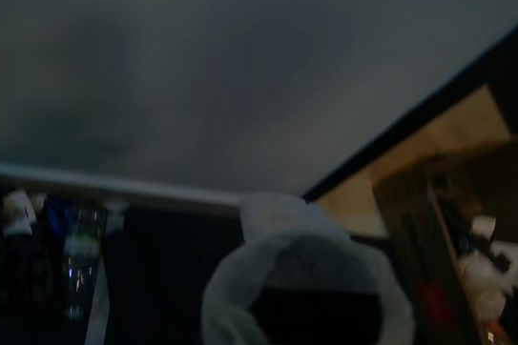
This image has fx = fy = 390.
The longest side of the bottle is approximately 6.8 inches.
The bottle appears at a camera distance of 22.6 inches.
